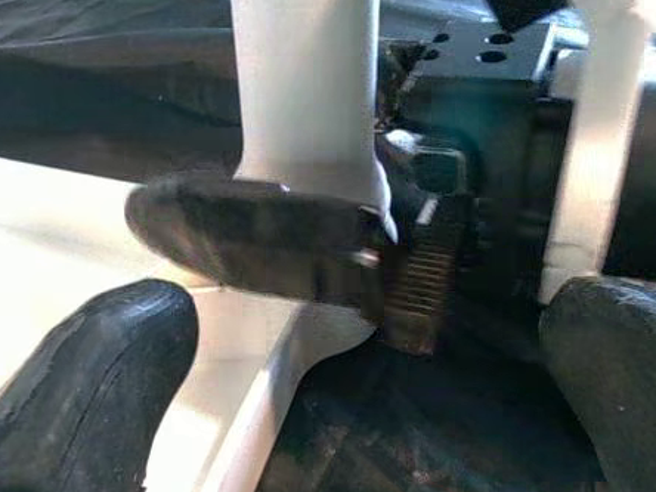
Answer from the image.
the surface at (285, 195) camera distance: 116 mm
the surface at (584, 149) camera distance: 103 mm
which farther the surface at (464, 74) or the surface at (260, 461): the surface at (260, 461)
